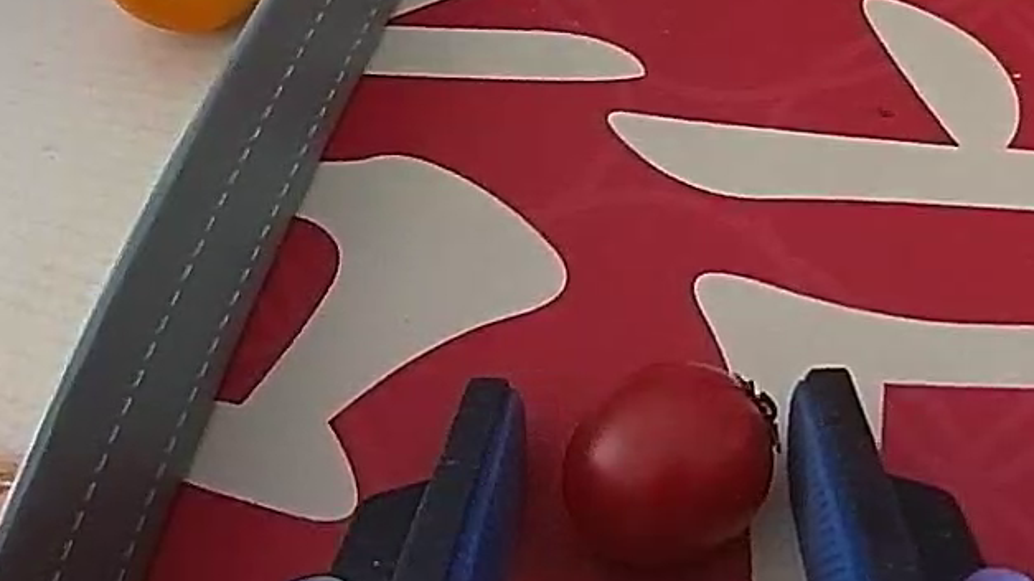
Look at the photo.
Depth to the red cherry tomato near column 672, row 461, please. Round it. Around 11 centimetres.
